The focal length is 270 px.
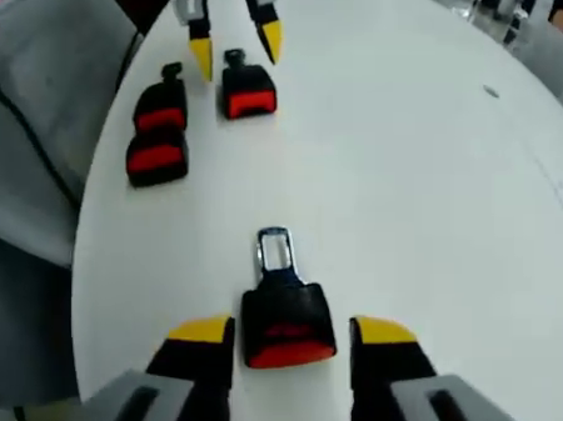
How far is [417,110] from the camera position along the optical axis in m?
0.276

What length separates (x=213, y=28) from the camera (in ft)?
1.239

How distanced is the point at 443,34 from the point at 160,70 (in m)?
0.689

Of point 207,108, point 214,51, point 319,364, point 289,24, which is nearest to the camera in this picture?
point 319,364

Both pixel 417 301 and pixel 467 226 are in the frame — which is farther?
pixel 467 226

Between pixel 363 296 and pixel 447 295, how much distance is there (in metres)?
0.071

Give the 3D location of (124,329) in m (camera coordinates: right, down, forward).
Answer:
(-0.107, 0.082, 0.145)

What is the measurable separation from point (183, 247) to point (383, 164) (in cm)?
18.3

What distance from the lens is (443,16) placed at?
629 millimetres

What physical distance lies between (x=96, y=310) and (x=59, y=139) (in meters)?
0.184

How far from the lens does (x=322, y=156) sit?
226 mm

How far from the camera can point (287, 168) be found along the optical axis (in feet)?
0.713

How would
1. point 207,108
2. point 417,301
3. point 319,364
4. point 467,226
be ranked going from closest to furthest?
point 319,364 → point 417,301 → point 467,226 → point 207,108

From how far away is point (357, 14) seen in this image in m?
0.464

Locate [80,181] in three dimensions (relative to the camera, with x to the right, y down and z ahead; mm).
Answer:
(-209, -29, 218)

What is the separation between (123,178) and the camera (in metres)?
0.206

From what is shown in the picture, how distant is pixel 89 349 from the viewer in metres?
0.133

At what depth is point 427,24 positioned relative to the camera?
0.513 meters

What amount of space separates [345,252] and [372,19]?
1.823ft

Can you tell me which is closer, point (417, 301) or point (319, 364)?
point (319, 364)

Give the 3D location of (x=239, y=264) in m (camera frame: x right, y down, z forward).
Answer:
(-0.028, 0.036, 0.175)

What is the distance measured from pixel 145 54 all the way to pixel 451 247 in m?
0.477

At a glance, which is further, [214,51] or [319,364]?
[214,51]
